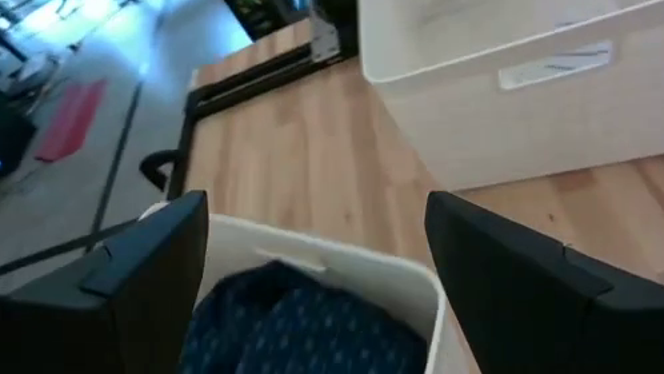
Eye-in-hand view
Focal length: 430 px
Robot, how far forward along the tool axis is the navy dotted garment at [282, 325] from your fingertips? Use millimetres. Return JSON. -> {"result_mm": 130}
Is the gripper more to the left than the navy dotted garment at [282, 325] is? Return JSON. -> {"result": false}
